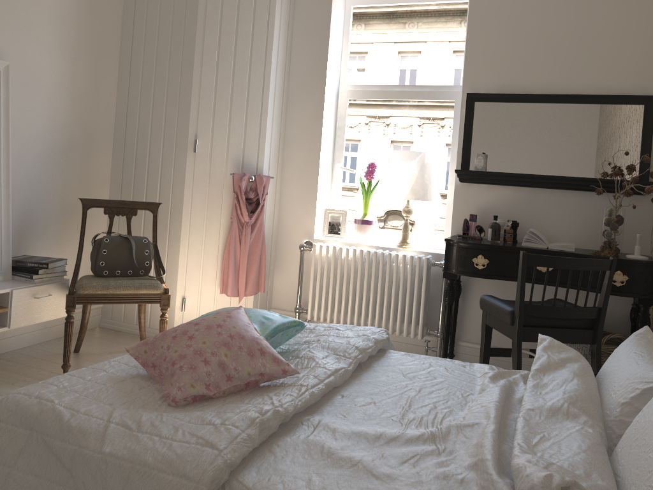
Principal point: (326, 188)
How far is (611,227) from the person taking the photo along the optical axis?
9.97 feet

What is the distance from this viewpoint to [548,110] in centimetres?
342

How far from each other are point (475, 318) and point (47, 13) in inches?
125

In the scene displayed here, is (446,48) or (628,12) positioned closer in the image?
(628,12)

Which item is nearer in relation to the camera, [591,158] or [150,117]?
[591,158]

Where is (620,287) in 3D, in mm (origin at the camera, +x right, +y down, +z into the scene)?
(1507, 507, 2881)

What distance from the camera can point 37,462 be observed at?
125 cm

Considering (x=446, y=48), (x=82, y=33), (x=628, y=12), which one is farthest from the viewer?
(x=446, y=48)

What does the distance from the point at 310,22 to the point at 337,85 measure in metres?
0.49

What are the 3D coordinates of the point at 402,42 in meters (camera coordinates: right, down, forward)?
(0.55, -1.05, 4.06)

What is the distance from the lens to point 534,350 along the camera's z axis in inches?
113

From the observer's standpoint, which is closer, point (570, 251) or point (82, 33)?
point (570, 251)

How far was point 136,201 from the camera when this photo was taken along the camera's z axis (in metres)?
3.46

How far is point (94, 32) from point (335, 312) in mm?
2395

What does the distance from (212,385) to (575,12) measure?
3061 millimetres

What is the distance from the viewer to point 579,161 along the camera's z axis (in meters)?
3.35

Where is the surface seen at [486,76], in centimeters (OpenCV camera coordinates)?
(102, -71, 356)

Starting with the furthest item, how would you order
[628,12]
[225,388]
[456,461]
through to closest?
[628,12] > [225,388] > [456,461]

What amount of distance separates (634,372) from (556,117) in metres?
2.19

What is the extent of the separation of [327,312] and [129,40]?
2.28m

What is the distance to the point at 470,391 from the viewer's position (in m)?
1.74

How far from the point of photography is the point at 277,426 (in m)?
1.32

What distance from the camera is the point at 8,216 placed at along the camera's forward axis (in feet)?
9.83
